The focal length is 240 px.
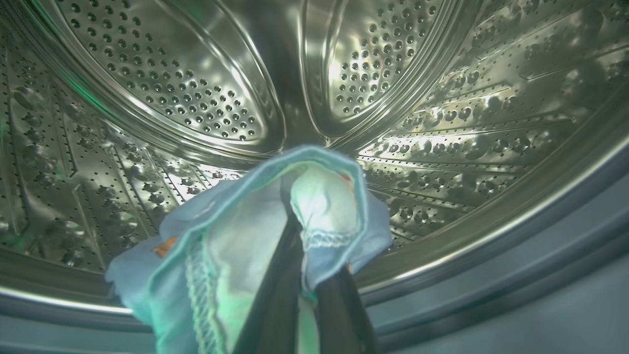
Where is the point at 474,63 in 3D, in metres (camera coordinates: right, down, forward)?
(0.181, -0.145, 0.267)

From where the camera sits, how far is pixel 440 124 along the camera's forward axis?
290 mm

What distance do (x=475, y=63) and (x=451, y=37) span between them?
50 millimetres

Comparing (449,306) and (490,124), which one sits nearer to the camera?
(449,306)

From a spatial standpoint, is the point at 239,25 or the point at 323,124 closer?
the point at 239,25

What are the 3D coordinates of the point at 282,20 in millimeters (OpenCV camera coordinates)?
(-37, -195, 271)

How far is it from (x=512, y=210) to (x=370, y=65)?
0.293 meters

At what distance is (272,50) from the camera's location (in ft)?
0.952

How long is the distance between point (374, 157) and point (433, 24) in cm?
17.9

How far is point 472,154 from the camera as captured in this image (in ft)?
0.793

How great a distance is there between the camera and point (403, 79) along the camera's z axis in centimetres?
33.8

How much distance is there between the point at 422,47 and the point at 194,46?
28.9cm

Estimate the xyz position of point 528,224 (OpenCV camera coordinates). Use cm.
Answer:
(8.8, 1.4, 9.7)

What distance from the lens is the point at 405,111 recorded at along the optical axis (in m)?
0.346

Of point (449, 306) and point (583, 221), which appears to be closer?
point (583, 221)

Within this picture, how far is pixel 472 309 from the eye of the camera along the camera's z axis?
0.328ft

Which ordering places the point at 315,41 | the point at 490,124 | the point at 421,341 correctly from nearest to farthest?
1. the point at 421,341
2. the point at 490,124
3. the point at 315,41

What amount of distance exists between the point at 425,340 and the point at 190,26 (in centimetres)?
36.6

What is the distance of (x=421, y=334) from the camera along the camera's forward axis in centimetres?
10.7

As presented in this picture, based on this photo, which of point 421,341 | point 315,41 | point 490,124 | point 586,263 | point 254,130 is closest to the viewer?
point 586,263

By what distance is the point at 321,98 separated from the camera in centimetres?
34.2

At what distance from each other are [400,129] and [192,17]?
294 mm

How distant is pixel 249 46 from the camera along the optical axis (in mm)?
288
